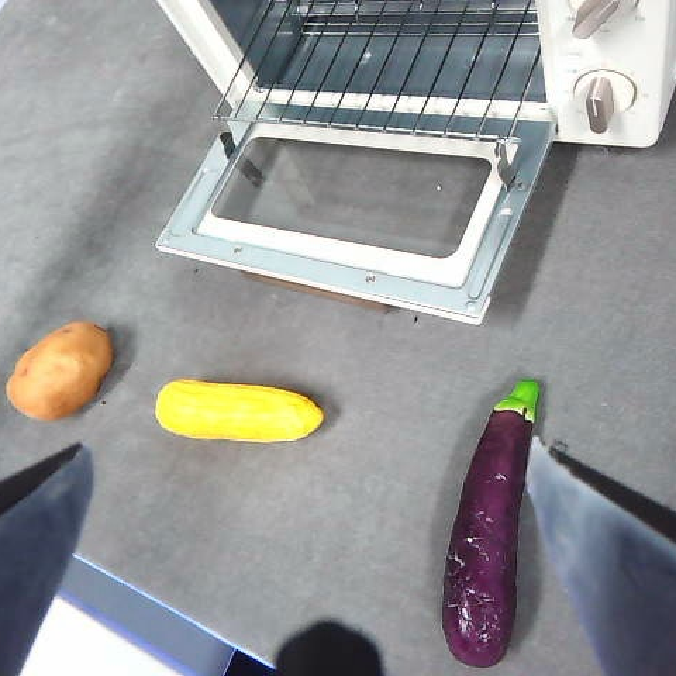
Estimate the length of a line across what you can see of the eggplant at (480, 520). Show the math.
Real span: about 3.4 cm
Edge pixels: (457, 518), (517, 524)
Apparent span = sqrt((517 - 457)^2 + (524 - 518)^2) = 60 px
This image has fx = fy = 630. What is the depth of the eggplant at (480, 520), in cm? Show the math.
Distance from the camera = focal length * real span / apparent span = 630 * 3.4 / 60 = 35.7 cm
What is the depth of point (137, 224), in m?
0.623
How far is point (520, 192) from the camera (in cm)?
43.1
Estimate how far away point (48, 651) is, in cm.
47.7
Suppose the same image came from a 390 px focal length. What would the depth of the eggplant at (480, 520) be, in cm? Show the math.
Distance from the camera = focal length * real span / apparent span = 390 * 3.4 / 60 = 22.1 cm
